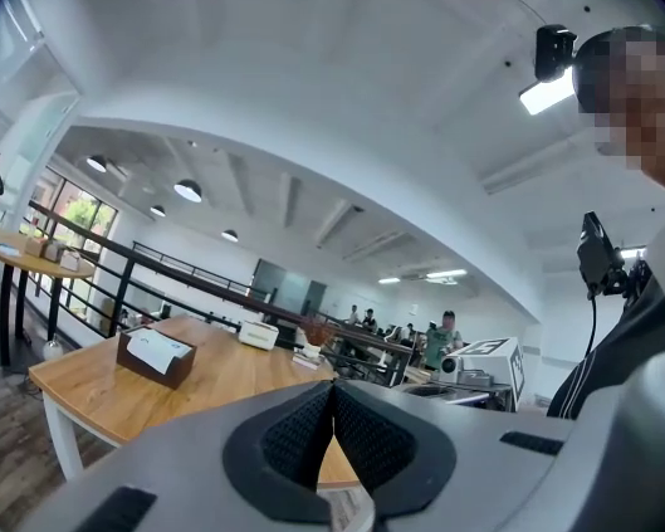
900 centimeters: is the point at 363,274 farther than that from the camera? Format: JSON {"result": false}
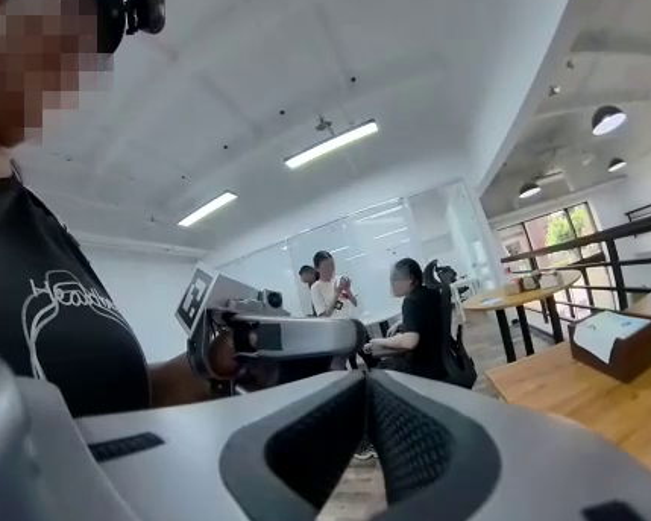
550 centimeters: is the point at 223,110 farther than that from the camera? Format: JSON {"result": false}
